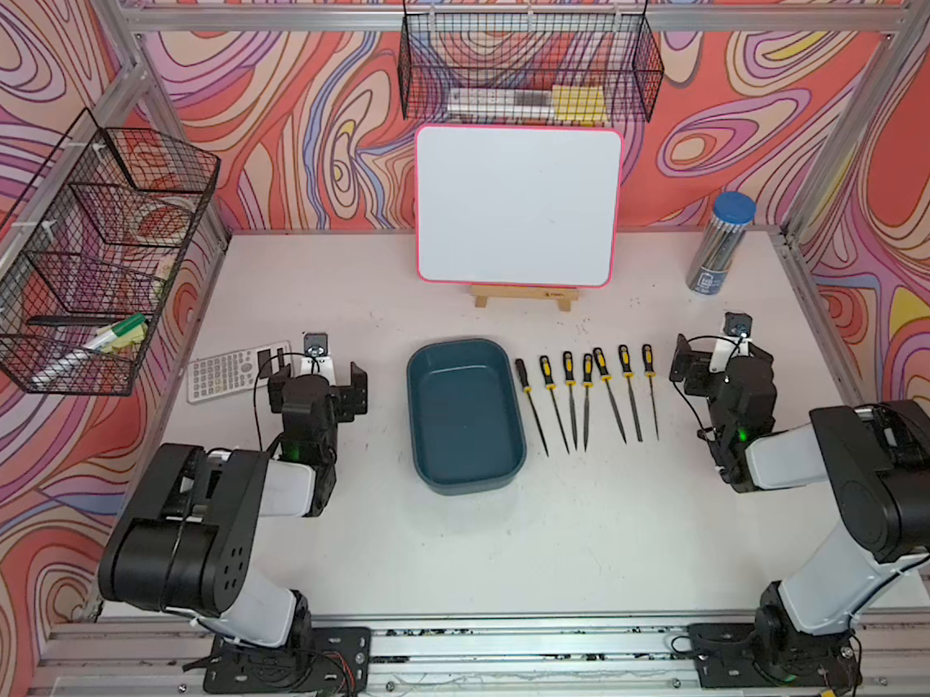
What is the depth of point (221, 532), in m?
0.460
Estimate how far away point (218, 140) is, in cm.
109.2
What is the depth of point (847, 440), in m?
0.520
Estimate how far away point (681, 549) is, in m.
0.844
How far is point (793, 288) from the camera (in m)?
1.143
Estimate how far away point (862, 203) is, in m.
1.044
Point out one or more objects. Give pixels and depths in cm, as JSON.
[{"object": "pink framed whiteboard", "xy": [496, 204], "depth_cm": 102.6}, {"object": "aluminium frame back bar", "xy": [877, 19], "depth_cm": 91.2}, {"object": "aluminium base rail", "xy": [431, 682], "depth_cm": 73.8}, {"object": "yellow box in basket", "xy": [573, 104], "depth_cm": 83.5}]
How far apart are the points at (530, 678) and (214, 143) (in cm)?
98.9
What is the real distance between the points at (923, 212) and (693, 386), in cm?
43.4
